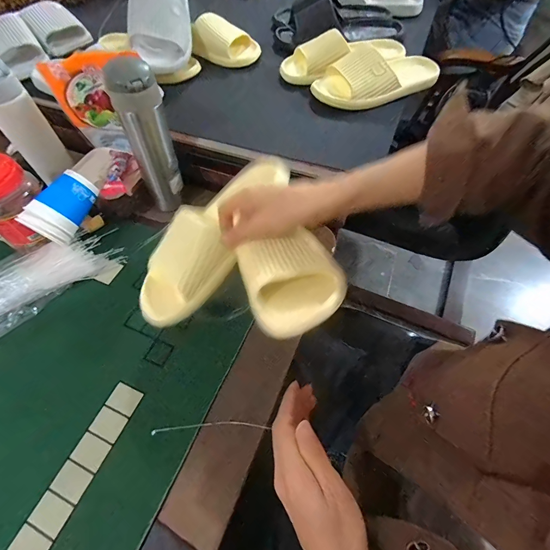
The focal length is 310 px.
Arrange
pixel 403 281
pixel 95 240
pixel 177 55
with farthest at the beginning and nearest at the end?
pixel 403 281
pixel 177 55
pixel 95 240

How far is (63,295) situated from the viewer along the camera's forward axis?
465 mm

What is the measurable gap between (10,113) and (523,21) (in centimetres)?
145.9

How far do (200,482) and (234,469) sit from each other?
0.125 feet

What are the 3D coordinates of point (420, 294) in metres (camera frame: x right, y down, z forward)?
(0.602, 0.080, 1.278)

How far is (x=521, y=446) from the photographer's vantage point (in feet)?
0.71

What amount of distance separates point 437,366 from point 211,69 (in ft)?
2.21

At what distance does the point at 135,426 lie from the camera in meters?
0.38

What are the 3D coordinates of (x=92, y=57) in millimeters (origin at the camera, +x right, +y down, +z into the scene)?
(-263, -313, 433)

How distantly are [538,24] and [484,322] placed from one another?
1.40 metres

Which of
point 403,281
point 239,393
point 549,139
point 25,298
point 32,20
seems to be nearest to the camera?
point 549,139

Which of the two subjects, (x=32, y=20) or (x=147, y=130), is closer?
(x=147, y=130)

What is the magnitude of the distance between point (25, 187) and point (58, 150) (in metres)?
0.10

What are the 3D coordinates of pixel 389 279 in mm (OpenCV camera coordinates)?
(488, 17, 1310)

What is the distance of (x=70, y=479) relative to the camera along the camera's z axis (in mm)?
352

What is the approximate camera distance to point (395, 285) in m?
1.30

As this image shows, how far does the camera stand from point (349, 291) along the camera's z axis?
1.23m

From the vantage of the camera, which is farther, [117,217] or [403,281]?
[403,281]

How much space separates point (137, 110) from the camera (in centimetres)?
42.7

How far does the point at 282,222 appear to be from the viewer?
311 millimetres

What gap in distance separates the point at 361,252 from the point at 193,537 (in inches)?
46.53

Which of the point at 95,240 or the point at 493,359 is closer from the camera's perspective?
the point at 493,359

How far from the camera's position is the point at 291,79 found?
0.58m
